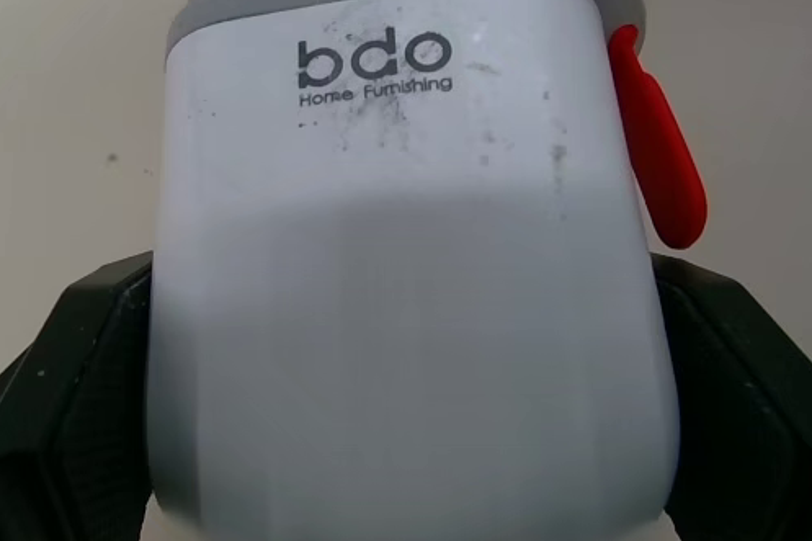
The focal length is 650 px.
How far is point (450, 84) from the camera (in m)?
0.078
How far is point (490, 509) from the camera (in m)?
0.064
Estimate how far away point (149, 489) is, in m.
0.080
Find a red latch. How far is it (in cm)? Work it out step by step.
Position in the image: (660, 156)
Endpoints: (615, 33), (692, 243)
Apparent size = sqrt((692 - 615)^2 + (243 - 33)^2) = 224 px
Physical size: about 3.2 cm
Distance from the camera = focal length * physical size / apparent size = 650 * 3.2 / 224 = 9.3 cm
